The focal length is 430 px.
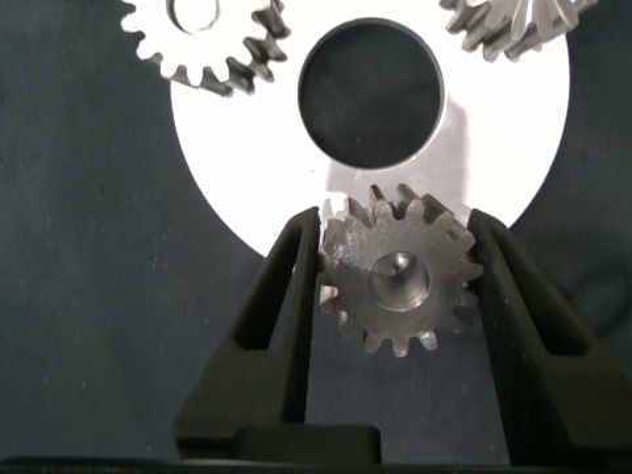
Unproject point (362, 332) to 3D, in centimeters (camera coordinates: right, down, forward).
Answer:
(1.3, 2.6, 11.5)

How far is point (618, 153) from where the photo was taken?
15.1 cm

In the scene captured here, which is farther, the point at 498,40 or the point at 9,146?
the point at 9,146

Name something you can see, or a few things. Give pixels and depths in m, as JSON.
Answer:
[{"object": "white disc", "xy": [502, 119], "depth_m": 0.147}]

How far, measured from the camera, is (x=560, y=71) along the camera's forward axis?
142 millimetres

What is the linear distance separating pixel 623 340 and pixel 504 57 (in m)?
0.126

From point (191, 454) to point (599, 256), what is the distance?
16.4cm

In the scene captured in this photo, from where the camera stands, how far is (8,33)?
160 mm

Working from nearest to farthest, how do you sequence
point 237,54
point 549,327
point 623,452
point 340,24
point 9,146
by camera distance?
point 623,452 → point 549,327 → point 237,54 → point 340,24 → point 9,146

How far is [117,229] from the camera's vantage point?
0.171 metres

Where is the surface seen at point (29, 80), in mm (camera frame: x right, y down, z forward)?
(-102, -56, 162)

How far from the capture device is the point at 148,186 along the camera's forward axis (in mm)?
167

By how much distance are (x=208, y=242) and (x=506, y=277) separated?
115mm

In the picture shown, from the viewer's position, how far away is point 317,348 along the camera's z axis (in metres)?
0.176

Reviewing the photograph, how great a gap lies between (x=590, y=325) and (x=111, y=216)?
0.196 m

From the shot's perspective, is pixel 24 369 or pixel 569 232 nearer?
pixel 569 232

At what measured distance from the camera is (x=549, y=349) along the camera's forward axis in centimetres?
8.4

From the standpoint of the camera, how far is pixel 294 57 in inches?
5.84
